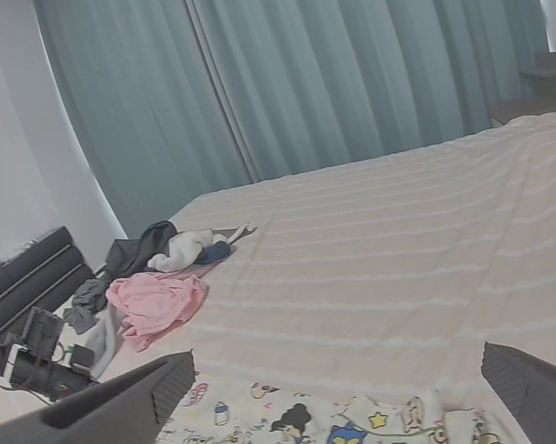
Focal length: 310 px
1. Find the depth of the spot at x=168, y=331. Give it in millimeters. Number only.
680
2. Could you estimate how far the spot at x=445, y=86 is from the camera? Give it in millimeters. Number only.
1242
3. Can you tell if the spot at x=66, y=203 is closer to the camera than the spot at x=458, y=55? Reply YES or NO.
NO
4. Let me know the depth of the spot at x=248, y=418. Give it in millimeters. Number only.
394
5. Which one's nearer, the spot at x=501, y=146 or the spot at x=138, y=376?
spot at x=138, y=376
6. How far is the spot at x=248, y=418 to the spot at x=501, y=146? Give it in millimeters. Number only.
907
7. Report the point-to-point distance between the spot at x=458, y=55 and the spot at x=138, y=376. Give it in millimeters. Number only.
1640
